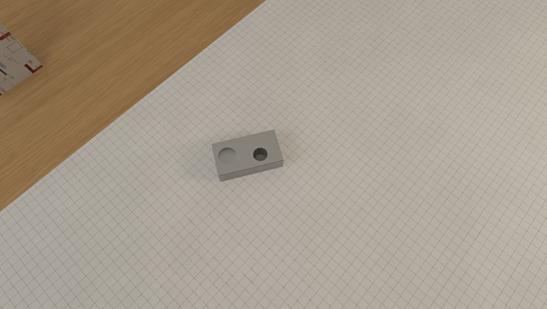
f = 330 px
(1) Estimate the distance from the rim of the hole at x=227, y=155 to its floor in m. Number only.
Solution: 0.006
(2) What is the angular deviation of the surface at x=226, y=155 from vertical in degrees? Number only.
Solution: 90
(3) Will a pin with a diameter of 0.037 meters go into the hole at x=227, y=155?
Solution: no
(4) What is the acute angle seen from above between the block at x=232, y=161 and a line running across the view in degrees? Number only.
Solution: 15
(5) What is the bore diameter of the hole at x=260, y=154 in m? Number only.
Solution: 0.019
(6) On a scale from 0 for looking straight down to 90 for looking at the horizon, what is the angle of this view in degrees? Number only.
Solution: 23
